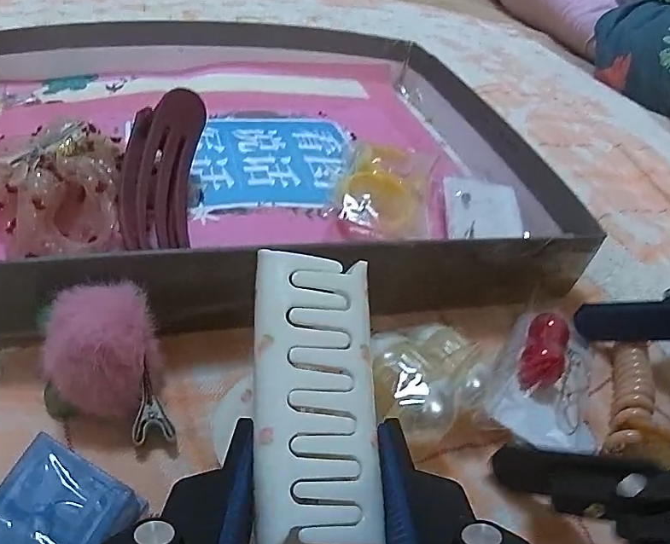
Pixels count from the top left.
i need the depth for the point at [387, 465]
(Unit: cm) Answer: Roughly 10.0 cm from the viewpoint.
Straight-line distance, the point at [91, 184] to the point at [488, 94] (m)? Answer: Straight line: 0.346 m.
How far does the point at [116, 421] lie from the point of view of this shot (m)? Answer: Roughly 0.140 m from the viewpoint.
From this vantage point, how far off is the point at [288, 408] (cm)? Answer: The point at [288, 408] sits about 10.6 cm away.
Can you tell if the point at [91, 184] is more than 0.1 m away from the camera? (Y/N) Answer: Y
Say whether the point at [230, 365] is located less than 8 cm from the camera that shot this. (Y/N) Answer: N
